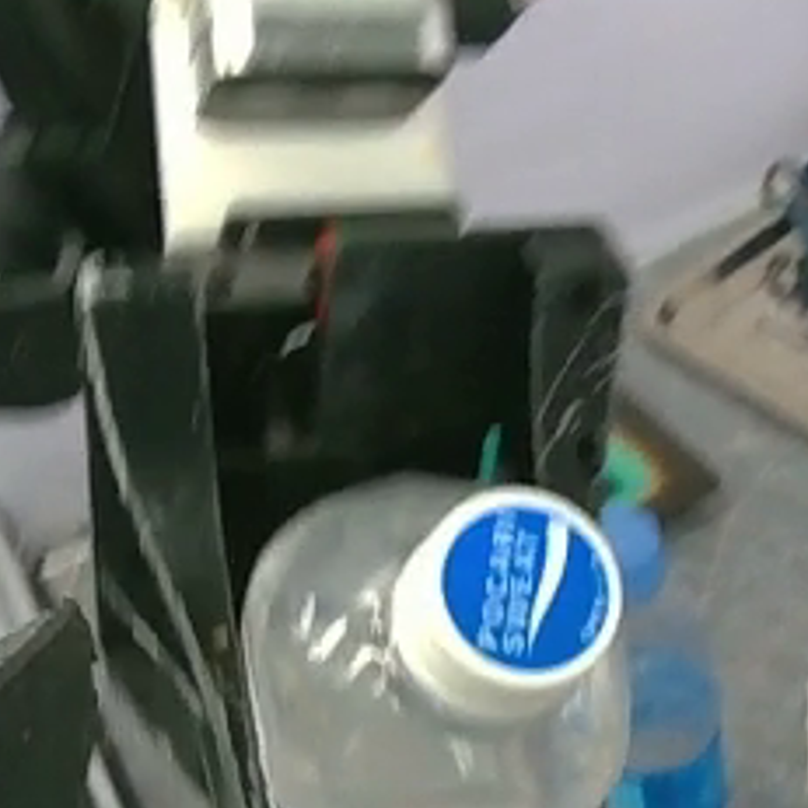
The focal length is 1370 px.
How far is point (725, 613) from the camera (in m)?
0.75
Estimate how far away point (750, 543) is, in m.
0.79
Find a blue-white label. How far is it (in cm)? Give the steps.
Position in the image: (522, 575)
Opposite edges: (456, 542), (596, 636)
Apparent size = sqrt((596 - 456)**2 + (636 - 542)**2) = 169 px
True size ~ 2.3 cm
Distance from the camera = focal length * true size / apparent size = 1370 * 2.3 / 169 = 18.6 cm
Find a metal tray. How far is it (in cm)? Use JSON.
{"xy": [725, 320], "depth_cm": 92.3}
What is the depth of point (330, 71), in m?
0.24
